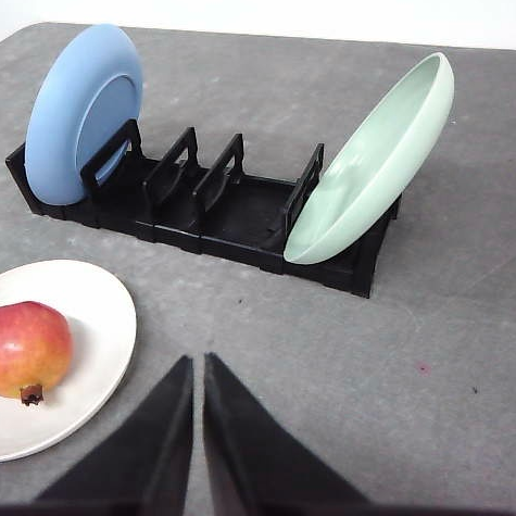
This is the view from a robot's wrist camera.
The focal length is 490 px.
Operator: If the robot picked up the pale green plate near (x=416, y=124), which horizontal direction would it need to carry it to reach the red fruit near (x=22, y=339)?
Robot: Left
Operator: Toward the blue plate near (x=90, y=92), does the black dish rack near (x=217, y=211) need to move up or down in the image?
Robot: Up
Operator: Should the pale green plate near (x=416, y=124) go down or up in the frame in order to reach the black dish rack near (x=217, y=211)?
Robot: Down
